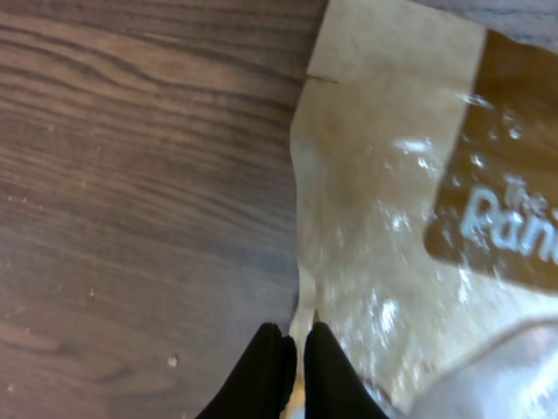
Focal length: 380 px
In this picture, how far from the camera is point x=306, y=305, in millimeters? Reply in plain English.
From where the picture was taken, point x=306, y=305 is about 158 mm away.

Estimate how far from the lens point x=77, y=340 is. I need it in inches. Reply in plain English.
The distance from the camera to point x=77, y=340 is 8.0 in.

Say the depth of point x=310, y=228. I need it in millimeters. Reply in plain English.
Looking through the camera, point x=310, y=228 is about 140 mm away.

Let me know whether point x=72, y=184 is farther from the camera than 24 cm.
no

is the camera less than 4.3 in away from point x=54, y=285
no

